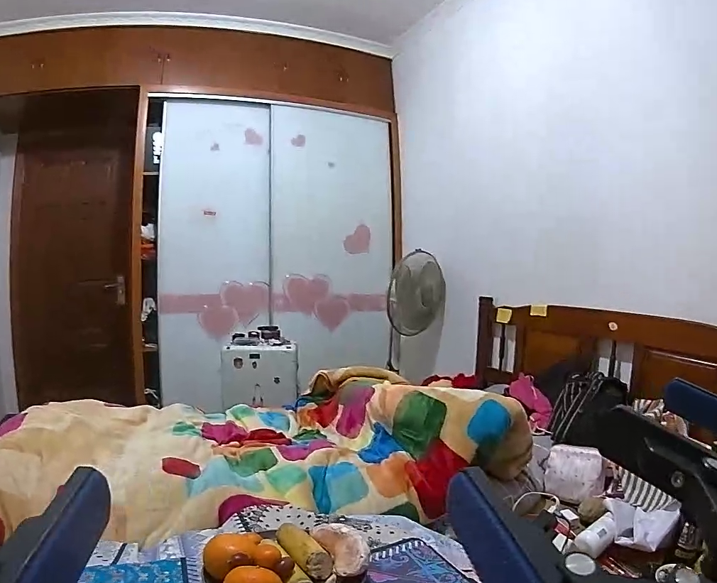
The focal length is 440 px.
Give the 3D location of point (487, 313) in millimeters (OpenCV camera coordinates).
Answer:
(601, 88, 1968)

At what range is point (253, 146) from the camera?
2.350 meters

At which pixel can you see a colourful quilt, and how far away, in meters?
(278,454), 0.936 meters

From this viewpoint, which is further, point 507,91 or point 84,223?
point 84,223

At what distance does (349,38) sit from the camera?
2553 mm

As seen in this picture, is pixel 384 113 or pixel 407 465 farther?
pixel 384 113

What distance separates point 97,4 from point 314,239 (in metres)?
1.946

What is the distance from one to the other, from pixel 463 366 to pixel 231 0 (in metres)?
2.377

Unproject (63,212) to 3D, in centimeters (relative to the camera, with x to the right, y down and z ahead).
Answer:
(-189.2, -58.8, 236.5)

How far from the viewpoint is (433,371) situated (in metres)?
2.392

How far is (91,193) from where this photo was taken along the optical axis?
244.6 cm

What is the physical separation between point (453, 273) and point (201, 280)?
1336 mm

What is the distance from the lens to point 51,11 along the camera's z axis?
5.478 ft

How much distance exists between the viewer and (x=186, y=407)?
4.045 feet

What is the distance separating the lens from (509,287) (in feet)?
6.212

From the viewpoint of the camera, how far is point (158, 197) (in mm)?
2140

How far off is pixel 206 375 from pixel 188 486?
1.565 metres

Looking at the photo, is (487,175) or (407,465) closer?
(407,465)

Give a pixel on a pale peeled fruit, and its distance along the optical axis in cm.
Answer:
(341, 548), 44.2 cm
